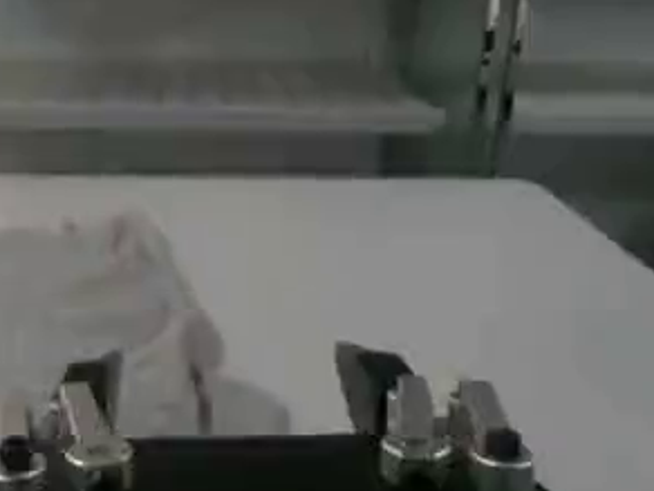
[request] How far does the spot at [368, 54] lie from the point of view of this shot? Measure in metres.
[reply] 1.59 m
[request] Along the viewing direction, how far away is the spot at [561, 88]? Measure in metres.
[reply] 1.48 m
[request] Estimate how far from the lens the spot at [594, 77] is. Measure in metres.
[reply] 1.61 m
